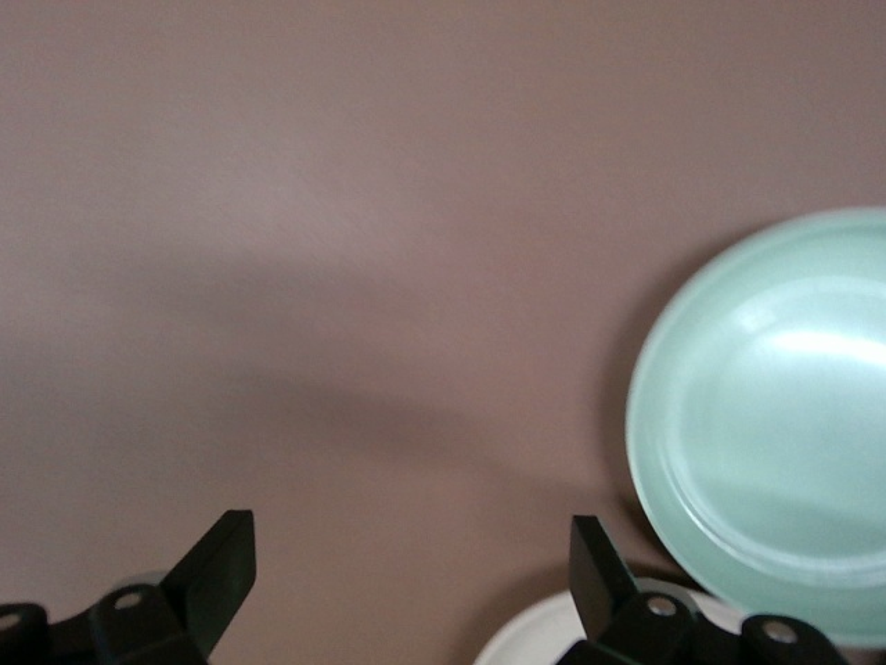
**How far in front of the end effector tip, along its axis, is the mint-green plate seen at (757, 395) (millimeters)?**
102 mm

**In the left-right direction, how far is the mint-green plate from the fingers (millimeters)?**
right by 164 mm

